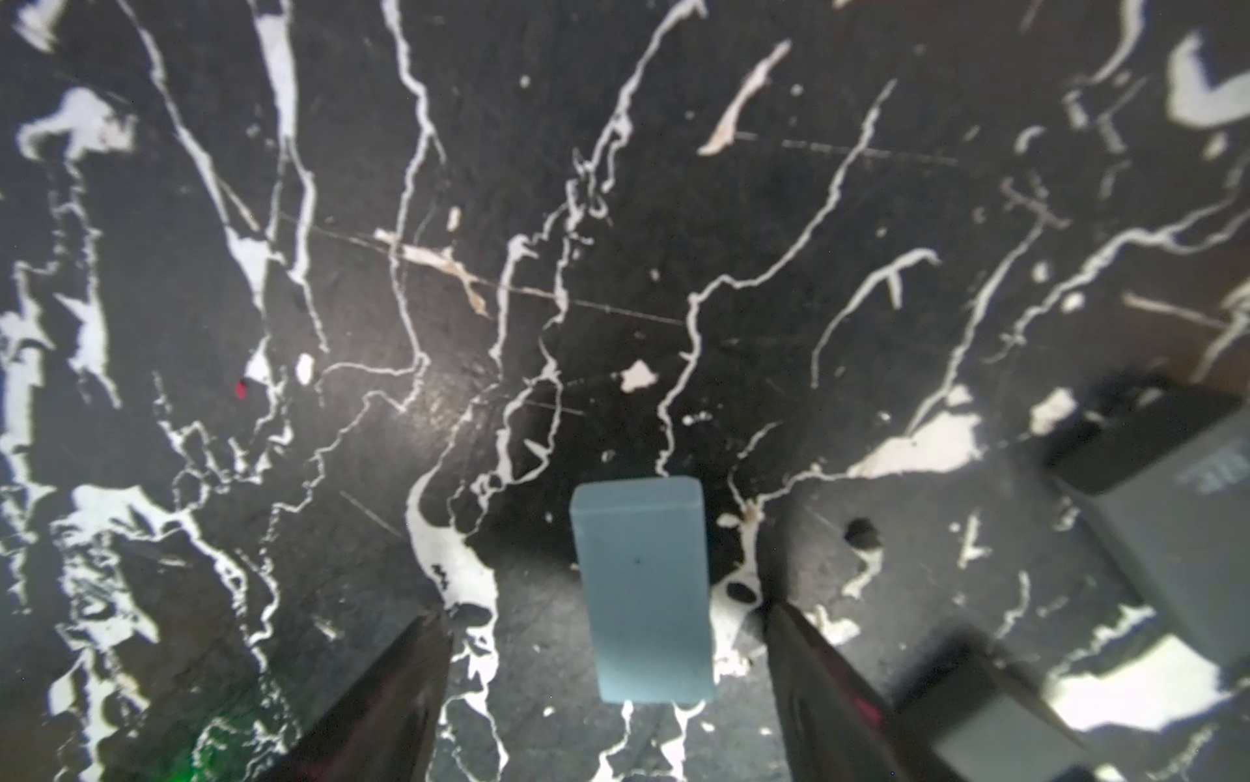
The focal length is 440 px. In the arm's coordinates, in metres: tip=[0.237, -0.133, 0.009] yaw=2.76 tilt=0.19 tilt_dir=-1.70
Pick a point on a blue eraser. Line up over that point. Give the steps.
Blue eraser: at (640, 535)
Where the gripper would land: (612, 629)
Error right in the picture ≈ 0.005 m
Error up in the picture ≈ 0.027 m
Picture right, in the arm's axes = (cos(yaw), sin(yaw)) = (cos(2.76), sin(2.76)) = (-0.928, 0.372)
Picture up, in the arm's axes = (-sin(yaw), cos(yaw)) = (-0.372, -0.928)
Move = error right × picture right + error up × picture up = 0.005 × (-0.928, 0.372) + 0.027 × (-0.372, -0.928) = (-0.015, -0.023) m
Goal = tip + move = (0.237, -0.133) + (-0.015, -0.023) = (0.222, -0.156) m
Distance to move = √((-0.015)² + (-0.023)²) = 0.027 m
Already lined up (within 0.02 m)? 0.027 ≥ 0.02, so no
